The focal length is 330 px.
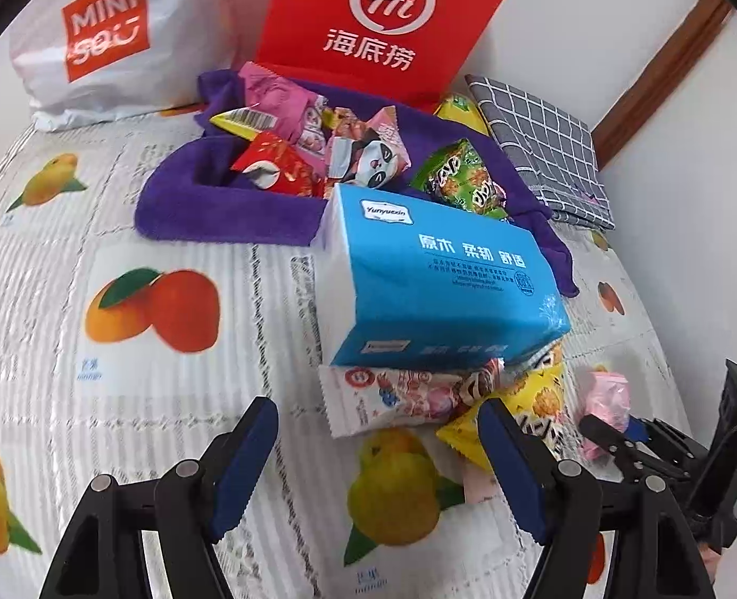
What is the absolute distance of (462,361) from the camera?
7.44 inches

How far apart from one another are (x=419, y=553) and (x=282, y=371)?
119mm

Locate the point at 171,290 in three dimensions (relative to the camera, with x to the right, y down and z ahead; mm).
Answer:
(-110, -6, 160)

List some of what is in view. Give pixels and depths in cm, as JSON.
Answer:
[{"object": "yellow snack bag", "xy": [530, 405], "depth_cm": 14.5}]

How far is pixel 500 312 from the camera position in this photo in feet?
0.525

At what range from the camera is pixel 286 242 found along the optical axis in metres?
0.203

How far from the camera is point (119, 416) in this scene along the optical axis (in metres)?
0.115

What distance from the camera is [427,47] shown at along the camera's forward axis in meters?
0.272

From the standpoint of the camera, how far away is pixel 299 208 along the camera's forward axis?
18.5 centimetres

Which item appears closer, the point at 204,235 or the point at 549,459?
the point at 549,459

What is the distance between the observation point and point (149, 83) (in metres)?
0.202

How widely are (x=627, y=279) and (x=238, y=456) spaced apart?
0.595m

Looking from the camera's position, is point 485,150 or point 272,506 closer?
point 272,506

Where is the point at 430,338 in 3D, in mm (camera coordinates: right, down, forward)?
(30, 19, 156)

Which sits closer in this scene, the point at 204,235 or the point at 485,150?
the point at 204,235

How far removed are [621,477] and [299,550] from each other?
0.928ft

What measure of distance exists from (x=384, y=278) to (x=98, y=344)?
15.2 centimetres

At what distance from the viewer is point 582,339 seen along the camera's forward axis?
27.7 centimetres
